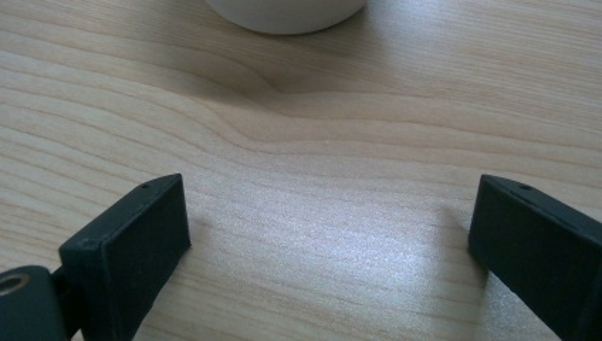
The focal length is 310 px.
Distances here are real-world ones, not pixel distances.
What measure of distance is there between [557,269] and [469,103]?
0.260ft

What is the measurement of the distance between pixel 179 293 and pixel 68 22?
0.142 meters

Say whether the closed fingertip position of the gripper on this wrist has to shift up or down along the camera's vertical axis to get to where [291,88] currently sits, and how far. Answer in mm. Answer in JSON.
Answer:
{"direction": "up", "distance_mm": 40}

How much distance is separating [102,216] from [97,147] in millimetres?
67

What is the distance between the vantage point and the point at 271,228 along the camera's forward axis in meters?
0.100

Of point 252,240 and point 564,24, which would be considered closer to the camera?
point 252,240

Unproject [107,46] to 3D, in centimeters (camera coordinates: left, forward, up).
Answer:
(8.8, 13.9, 5.6)

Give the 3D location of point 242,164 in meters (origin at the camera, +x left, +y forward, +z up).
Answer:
(0.021, 0.111, 0.002)

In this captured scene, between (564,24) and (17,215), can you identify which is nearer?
(17,215)

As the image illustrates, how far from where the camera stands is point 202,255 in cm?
9.7

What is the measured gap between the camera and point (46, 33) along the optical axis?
0.143 meters

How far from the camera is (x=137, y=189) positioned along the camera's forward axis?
0.073 metres

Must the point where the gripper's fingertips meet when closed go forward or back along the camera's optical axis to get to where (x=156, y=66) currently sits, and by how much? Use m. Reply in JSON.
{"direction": "forward", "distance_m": 0.020}

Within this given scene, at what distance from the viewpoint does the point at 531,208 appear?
0.066 m

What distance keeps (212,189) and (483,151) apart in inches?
3.90

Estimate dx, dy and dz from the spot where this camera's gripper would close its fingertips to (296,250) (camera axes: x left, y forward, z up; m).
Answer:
(0.010, -0.015, -0.019)

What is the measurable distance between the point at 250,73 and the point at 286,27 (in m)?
0.025

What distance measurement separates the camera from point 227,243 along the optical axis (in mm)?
98

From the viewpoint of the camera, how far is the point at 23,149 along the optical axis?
0.114 metres

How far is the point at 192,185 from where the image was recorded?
0.352 feet

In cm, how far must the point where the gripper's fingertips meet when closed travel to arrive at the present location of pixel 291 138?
2.2

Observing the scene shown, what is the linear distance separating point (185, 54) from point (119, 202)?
9.1 centimetres

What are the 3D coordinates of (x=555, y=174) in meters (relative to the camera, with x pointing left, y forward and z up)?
(-0.091, 0.109, -0.001)

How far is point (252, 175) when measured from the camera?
0.109 m

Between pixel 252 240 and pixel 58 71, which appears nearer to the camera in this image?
pixel 252 240

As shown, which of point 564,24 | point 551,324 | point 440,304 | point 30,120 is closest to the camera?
point 551,324

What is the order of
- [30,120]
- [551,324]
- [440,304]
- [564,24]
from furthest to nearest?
[564,24] → [30,120] → [440,304] → [551,324]
